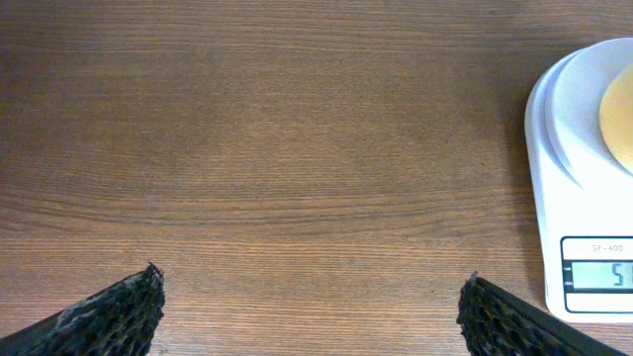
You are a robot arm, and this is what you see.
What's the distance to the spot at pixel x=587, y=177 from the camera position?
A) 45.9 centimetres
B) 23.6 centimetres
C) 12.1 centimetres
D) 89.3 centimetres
B)
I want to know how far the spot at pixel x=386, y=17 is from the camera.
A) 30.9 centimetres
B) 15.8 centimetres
A)
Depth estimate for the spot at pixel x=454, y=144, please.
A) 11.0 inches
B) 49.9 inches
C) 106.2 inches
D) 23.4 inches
A)
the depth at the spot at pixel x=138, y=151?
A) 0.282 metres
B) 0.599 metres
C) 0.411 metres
A)
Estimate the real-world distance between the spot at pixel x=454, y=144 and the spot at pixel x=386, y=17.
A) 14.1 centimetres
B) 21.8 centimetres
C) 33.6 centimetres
A)
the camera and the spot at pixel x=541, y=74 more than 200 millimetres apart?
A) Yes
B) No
A)
